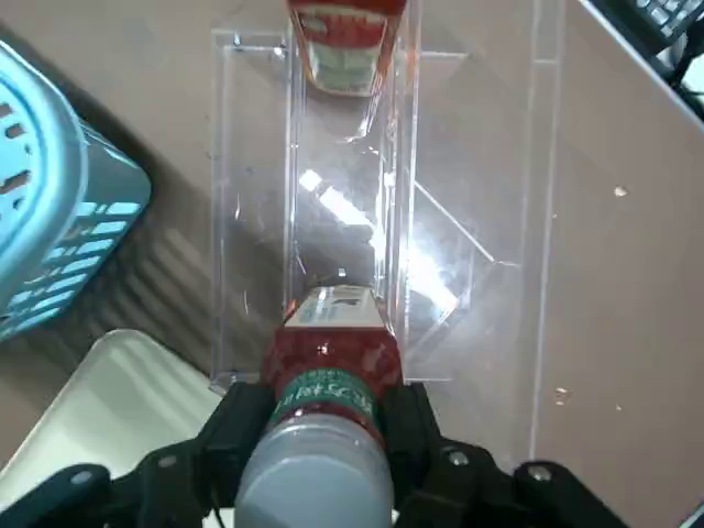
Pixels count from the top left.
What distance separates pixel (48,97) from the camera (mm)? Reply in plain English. In this image, the depth of pixel (48,97) is roughly 209 millimetres.
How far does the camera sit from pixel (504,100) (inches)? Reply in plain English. In camera coordinates, pixel (504,100) has a depth of 15.3 inches.
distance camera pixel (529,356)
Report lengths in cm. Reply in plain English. Pixel (529,356) has a depth from the camera of 41.0 centimetres.
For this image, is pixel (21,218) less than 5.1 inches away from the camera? No
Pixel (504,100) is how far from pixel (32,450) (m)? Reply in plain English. Pixel (32,450) and pixel (504,100) are 0.549 metres apart.
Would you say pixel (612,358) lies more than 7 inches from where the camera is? Yes
